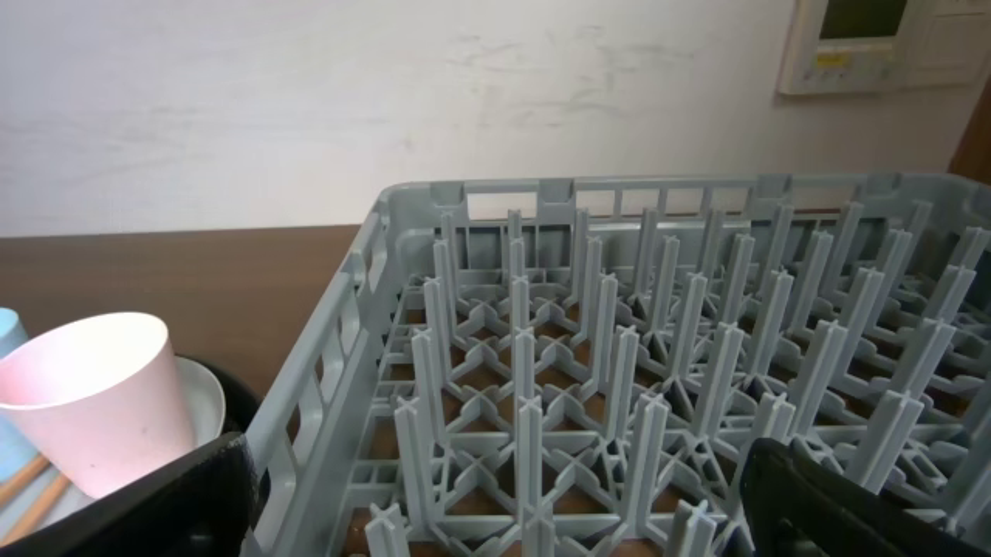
**Question:** Tell me the sideways distance I'd have to cover to line up with the pink cup.
**Answer:** 18.1 cm left

**Question:** After a 18 cm push forward along its pointing axis, is the end effector still shy of the pink cup? (yes/no)
**Answer:** no

